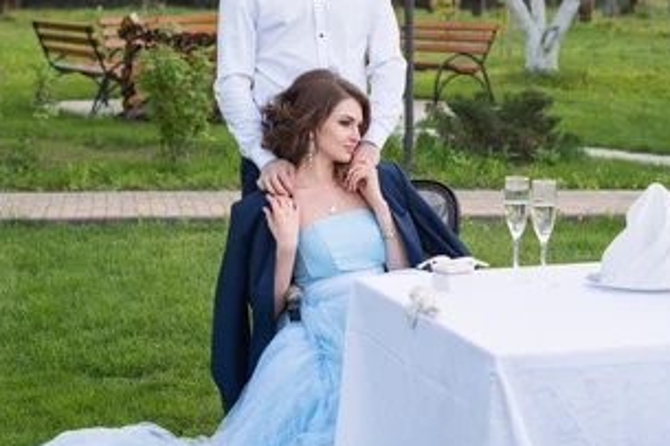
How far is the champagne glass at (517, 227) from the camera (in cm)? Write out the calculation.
Endpoints: (517, 176), (517, 268)
True span ≈ 22.4 cm
Span in pixels = 268 - 176 = 92 px
Focal length ≈ 1690 px
Depth = focal length · true span / span in pixels = 1690 · 22.4 / 92 = 411.5 cm
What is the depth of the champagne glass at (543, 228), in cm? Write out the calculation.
Endpoints: (543, 179), (543, 266)
True span ≈ 20.8 cm
Span in pixels = 266 - 179 = 87 px
Depth = focal length · true span / span in pixels = 1690 · 20.8 / 87 = 404.0 cm
